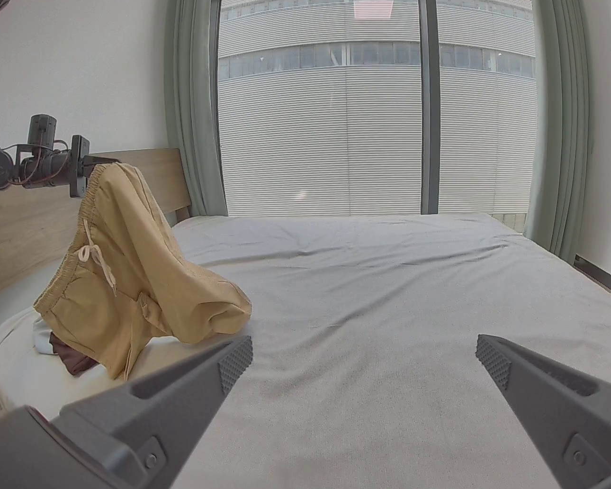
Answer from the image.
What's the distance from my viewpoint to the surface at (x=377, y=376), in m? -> about 0.406 m
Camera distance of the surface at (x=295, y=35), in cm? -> about 127.4 cm
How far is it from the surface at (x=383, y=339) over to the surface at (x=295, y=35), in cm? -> about 173.9 cm
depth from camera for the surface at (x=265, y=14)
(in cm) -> about 126.4 cm
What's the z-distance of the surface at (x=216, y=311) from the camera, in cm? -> about 49.1 cm
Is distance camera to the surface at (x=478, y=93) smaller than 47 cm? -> no
